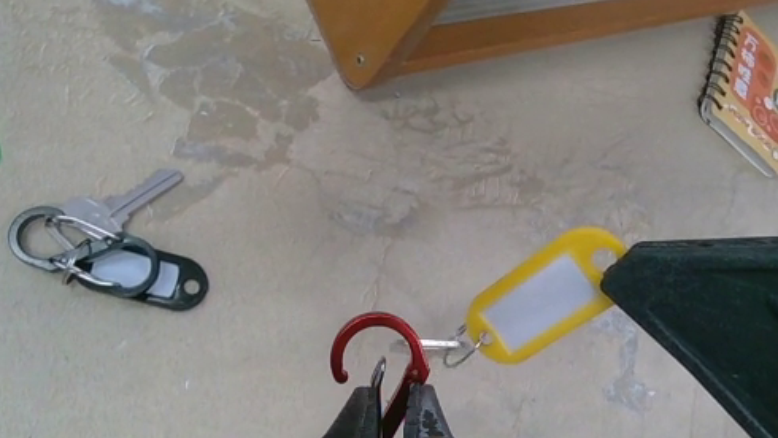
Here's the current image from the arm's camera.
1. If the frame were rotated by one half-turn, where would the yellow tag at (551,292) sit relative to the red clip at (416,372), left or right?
Left.
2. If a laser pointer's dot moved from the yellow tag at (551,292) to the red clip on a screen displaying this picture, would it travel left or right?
Left.
